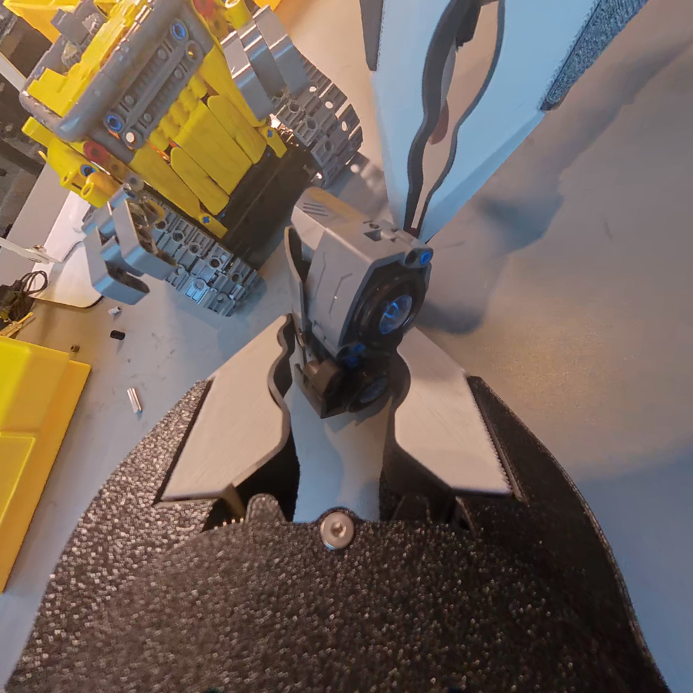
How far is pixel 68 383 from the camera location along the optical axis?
0.24 metres

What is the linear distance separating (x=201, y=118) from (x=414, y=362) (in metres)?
0.16

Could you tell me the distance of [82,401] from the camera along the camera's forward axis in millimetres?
257

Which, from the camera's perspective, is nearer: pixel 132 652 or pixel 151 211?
pixel 132 652

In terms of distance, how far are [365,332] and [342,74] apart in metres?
0.26

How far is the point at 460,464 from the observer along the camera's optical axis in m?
0.07

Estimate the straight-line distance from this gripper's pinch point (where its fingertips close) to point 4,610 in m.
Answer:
0.35

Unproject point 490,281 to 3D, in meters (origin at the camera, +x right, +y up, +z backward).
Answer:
(0.075, 0.034, -0.152)

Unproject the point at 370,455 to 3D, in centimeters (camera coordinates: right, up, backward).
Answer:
(1.3, -5.7, -15.2)

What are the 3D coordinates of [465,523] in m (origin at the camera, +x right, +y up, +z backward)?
(0.025, -0.037, -0.060)

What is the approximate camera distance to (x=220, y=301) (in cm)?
18.7

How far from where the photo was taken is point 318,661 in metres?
0.04

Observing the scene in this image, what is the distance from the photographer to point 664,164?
13.5cm

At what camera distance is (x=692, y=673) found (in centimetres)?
9.4

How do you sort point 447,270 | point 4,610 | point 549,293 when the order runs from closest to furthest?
point 549,293 → point 447,270 → point 4,610

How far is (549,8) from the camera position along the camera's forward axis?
81mm

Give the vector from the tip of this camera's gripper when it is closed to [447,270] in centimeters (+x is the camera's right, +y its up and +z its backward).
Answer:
(5.6, 2.8, -1.0)

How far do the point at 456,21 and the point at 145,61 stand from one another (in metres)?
0.13

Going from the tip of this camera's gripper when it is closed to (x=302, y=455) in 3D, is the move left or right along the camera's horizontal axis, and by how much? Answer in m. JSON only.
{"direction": "left", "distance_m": 0.025}

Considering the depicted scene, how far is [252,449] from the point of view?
71mm

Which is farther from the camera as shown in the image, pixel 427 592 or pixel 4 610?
pixel 4 610

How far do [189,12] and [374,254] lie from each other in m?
0.14

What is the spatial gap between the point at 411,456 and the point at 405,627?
3.2 cm

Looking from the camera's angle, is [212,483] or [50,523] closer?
[212,483]

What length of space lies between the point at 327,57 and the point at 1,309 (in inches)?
18.04

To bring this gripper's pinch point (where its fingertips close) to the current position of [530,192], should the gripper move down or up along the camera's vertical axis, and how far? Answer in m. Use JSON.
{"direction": "up", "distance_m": 0.068}

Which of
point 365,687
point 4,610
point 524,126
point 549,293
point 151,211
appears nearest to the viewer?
point 365,687
